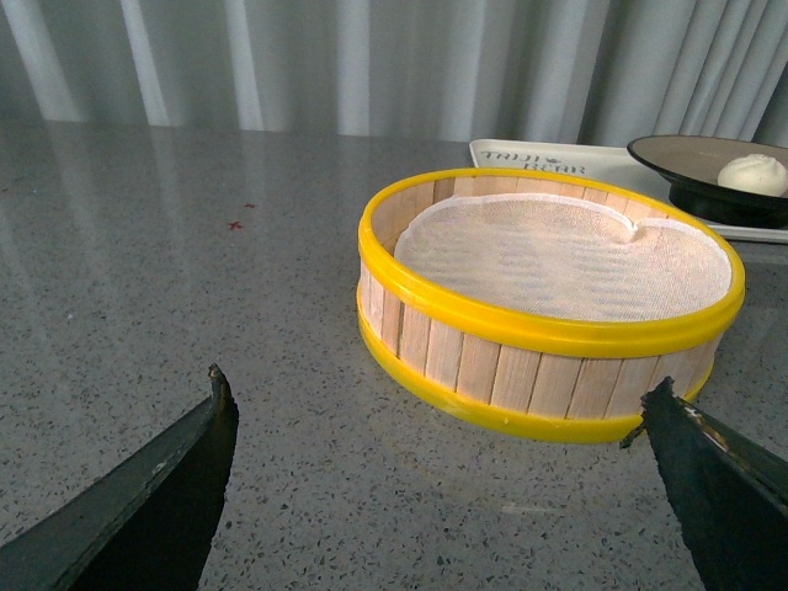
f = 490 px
fingertip advance needed to reach the steamer basket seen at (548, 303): 0.17 metres
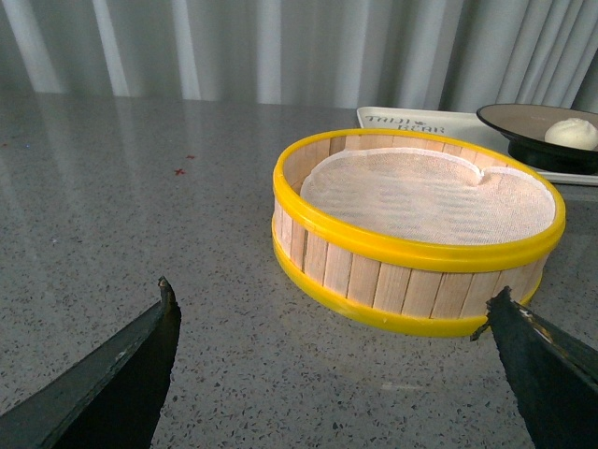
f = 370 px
fingertip advance needed to reach the yellow-rimmed wooden steamer basket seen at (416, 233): 0.17 metres
